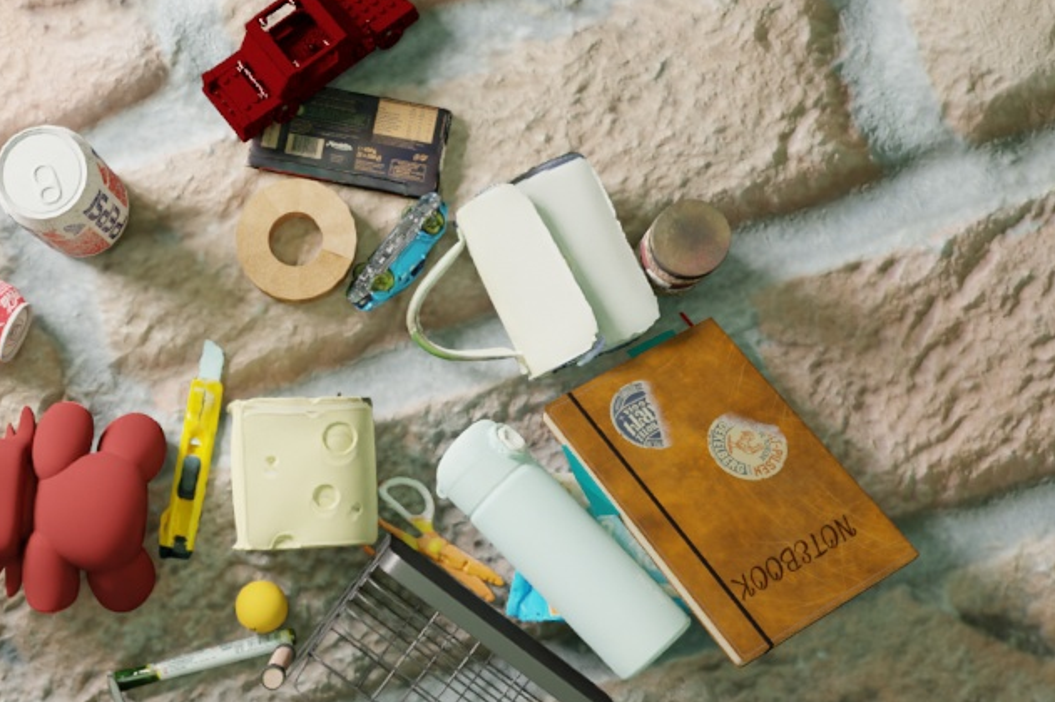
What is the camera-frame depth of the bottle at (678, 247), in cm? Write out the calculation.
Edges: (651, 284), (722, 213)
Physical size across the line of sight ≈ 7.5 cm
Apparent size = sqrt((722 - 651)^2 + (284 - 213)^2) = 100 px
Focal length ≈ 1530 px
Distance = focal length * physical size / apparent size = 1530 * 7.5 / 100 = 114.8 cm
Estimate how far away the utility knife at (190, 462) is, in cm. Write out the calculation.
Edges: (219, 345), (171, 557)
Physical size across the line of sight ≈ 17.1 cm
Apparent size = sqrt((219 - 171)^2 + (557 - 345)^2) = 217 px
Distance = focal length * physical size / apparent size = 1530 * 17.1 / 217 = 120.6 cm
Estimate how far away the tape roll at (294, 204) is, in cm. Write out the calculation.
Edges: (296, 178), (296, 302)
Physical size across the line of sight ≈ 9.6 cm
Apparent size = 302 - 178 = 124 px
Distance = focal length * physical size / apparent size = 1530 * 9.6 / 124 = 118.5 cm
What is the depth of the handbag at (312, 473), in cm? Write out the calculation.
Edges: (301, 397), (301, 549)
Physical size across the line of sight ≈ 11.5 cm
Apparent size = 549 - 397 = 152 px
Distance = focal length * physical size / apparent size = 1530 * 11.5 / 152 = 115.8 cm
